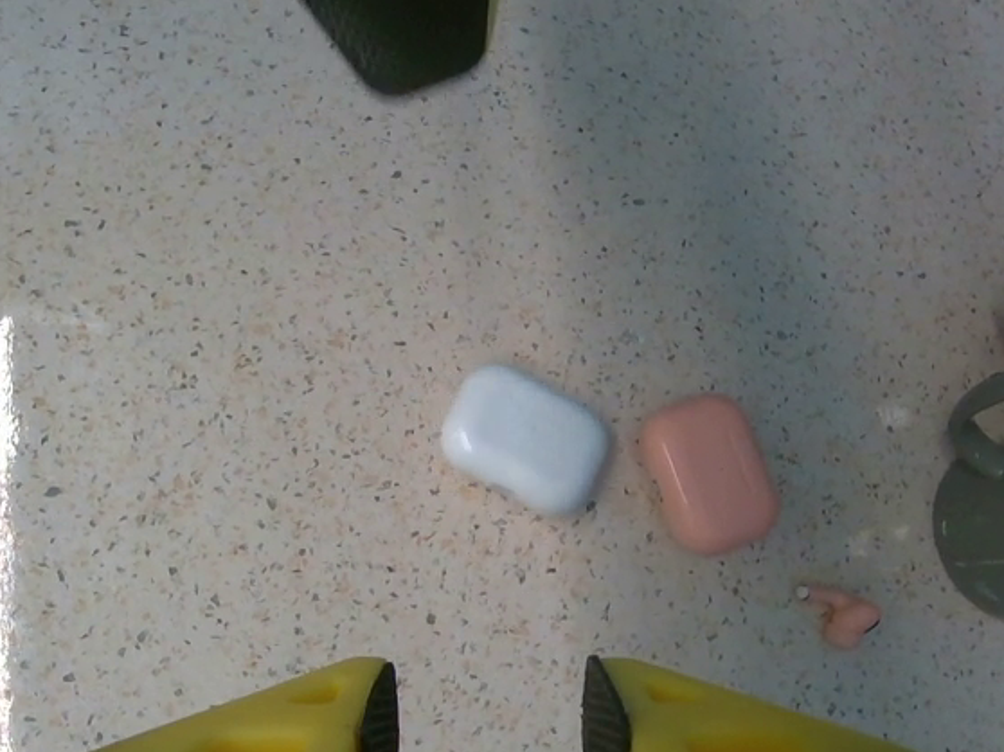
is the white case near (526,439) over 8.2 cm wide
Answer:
nope
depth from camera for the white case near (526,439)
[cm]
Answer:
26.9 cm
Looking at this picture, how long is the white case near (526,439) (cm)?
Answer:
6.4 cm
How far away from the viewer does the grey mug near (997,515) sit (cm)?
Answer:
26.9 cm
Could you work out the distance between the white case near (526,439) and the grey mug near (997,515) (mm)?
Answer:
185 mm
